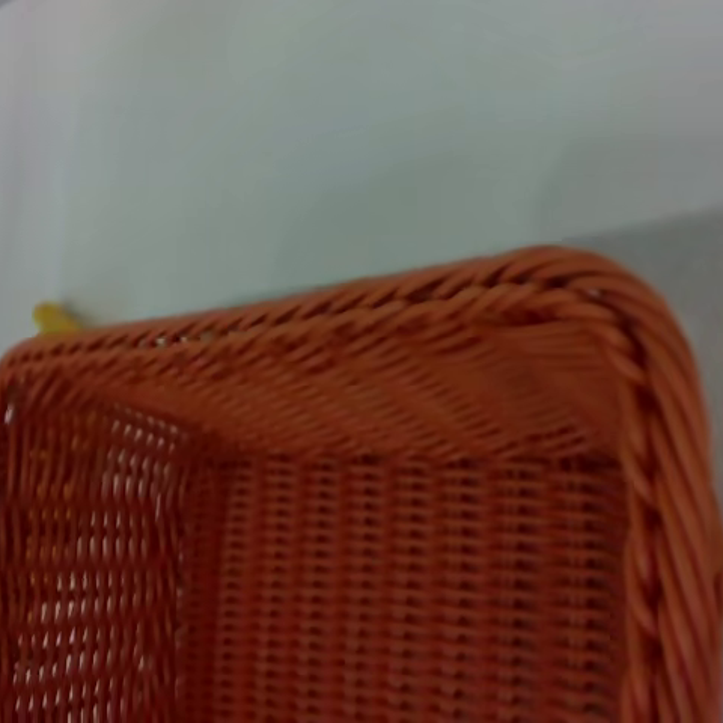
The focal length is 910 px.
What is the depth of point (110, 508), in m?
0.352
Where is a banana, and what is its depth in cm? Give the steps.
Location: (53, 317)
Opposite edges: (33, 318), (76, 318)
Span in the image = 76 - 33 = 43 px
True span ≈ 2.2 cm
Distance = focal length · true span / span in the image = 910 · 2.2 / 43 = 46.6 cm
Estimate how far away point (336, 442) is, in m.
0.329
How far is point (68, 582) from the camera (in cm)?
33.7
